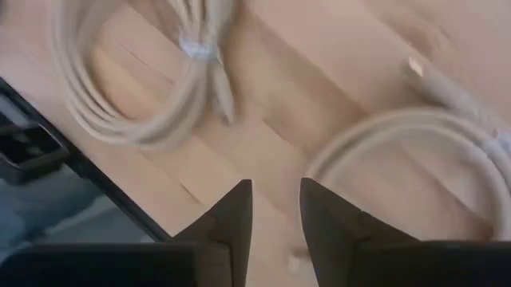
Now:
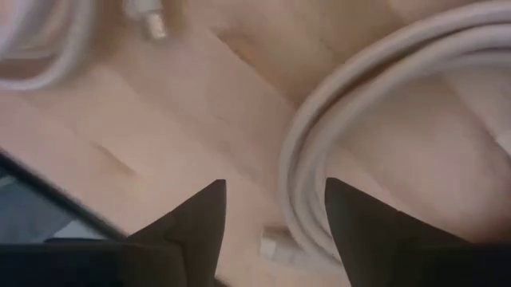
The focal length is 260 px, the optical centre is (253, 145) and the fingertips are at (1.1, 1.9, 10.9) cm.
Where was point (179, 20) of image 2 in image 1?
[242, 113]
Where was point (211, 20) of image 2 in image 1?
[259, 111]
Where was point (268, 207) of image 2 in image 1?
[293, 232]
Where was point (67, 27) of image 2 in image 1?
[180, 118]
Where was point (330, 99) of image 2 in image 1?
[328, 156]
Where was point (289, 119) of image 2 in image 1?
[305, 169]
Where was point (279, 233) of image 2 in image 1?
[303, 253]
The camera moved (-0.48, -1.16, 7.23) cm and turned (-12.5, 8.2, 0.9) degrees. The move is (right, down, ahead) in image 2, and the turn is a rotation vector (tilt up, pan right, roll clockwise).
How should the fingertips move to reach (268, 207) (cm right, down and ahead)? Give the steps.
Match in image 1: (293, 232)
Lens distortion: small
Corrected for the turn = (293, 232) rotated by (12.5, -8.2, -0.9) degrees = (255, 171)
Disparity in y = 171 - 207 = -36 px
Pixels from centre = 171 - 145 = 26 px
Depth = (focal length * move down - pixels from centre * move ahead) / disparity = (260 * (-1.16) - 26 * 7.23) / (-36) = (-301.6 - 187.98) / (-36) = -489.58 / (-36) = 13.6 cm
Right of the camera = (x - centre x) * depth / focal length = (268 - 253) * 13.6 / 260 = 0.8 cm
Down from the camera = (y - centre y) * depth / focal length = (207 - 145) * 13.6 / 260 = 3.2 cm
From the fingertips = (right, down, depth) - fingertips = (0.8, 3.2, 13.6) - (1.1, 1.9, 10.9) = (-0.3, 1.3, 2.7) cm
Would the fingertips close on that exact spot? no
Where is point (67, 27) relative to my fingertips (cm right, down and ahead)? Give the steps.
Match in image 1: (180, 118)
Lens distortion: small
Corrected for the turn = (180, 118) rotated by (12.5, -8.2, -0.9) degrees = (132, 57)
Disparity in x = 132 - 67 = 65 px
Pixels from centre = 132 - 253 = -121 px
Depth = (focal length * move right - pixels from centre * move ahead) / disparity = (260 * (-0.48) - (-121) * 7.23) / 65 = (-124.8 - (-874.83)) / 65 = 750.03 / 65 = 11.5 cm
Right of the camera = (x - centre x) * depth / focal length = (67 - 253) * 11.5 / 260 = -8.2 cm
Down from the camera = (y - centre y) * depth / focal length = (27 - 145) * 11.5 / 260 = -5.2 cm
From the fingertips = (right, down, depth) - fingertips = (-8.2, -5.2, 11.5) - (1.1, 1.9, 10.9) = (-9.3, -7.1, 0.6) cm
Would the fingertips close on that exact spot? no
